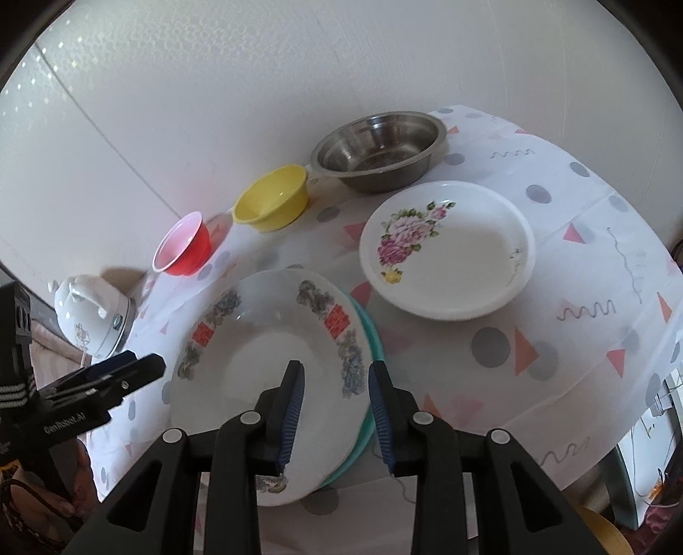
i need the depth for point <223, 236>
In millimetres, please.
Roughly 372 mm.
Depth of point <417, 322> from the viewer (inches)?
I'd estimate 7.5 in.
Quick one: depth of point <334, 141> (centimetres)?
I'd estimate 30.8 cm.
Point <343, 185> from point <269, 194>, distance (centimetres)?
roughly 11.1 cm
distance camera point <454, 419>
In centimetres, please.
Maybe 14.4 cm.
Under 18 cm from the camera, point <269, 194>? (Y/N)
N.
